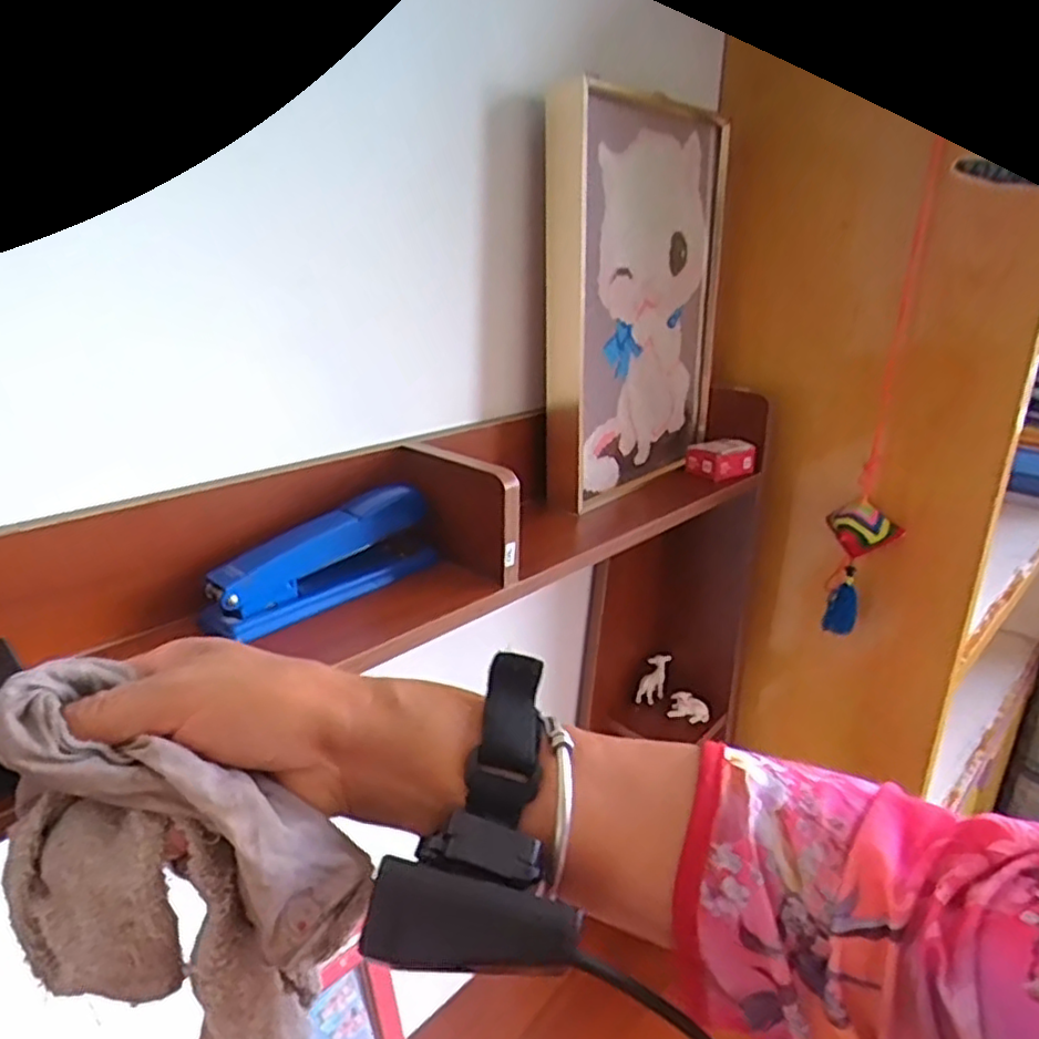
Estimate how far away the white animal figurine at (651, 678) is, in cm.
82.7
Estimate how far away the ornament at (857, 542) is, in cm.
69.2
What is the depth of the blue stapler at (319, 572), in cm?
44.5
